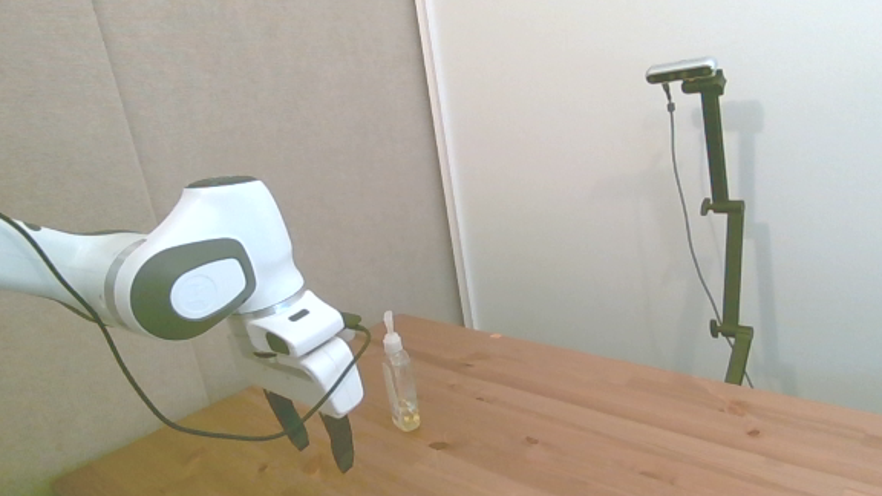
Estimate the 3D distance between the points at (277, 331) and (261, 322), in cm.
2.5
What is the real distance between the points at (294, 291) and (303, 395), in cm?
11.4
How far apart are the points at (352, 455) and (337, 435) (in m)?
0.044
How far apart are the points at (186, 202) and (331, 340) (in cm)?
19.2
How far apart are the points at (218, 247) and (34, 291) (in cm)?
16.8
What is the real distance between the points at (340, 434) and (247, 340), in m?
0.147
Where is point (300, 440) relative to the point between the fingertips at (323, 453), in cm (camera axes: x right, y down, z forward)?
-3.4, -1.0, 2.1
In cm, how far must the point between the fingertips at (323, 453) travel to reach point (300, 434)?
4.3
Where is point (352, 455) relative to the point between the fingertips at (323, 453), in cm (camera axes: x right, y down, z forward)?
4.1, -0.8, -2.8
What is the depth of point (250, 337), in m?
0.625
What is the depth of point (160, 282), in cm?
51.8
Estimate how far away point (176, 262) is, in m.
0.527
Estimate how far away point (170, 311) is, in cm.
52.4
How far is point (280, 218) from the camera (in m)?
0.628
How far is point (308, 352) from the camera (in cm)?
60.9
